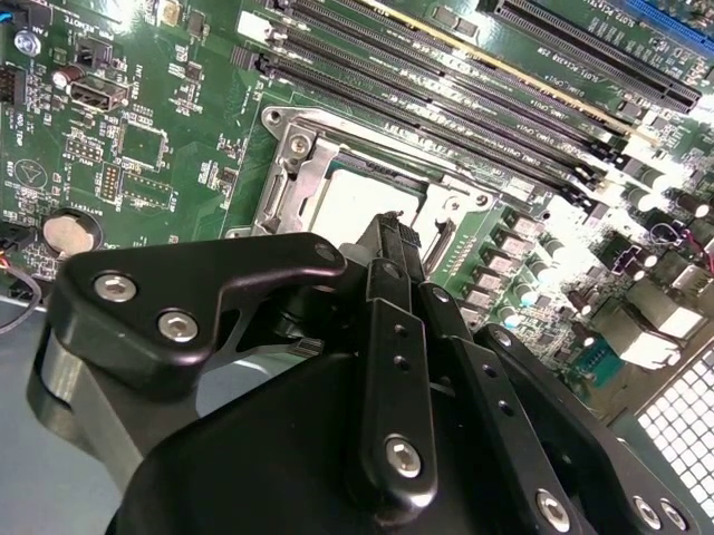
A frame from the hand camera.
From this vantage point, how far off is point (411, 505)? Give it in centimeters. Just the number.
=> 6.1
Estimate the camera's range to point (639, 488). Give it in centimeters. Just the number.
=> 8.3
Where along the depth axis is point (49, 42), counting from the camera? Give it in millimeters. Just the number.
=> 154
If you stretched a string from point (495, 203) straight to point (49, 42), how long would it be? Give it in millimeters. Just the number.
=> 182
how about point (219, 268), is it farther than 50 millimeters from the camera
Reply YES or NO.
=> YES
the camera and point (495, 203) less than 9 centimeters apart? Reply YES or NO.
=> NO
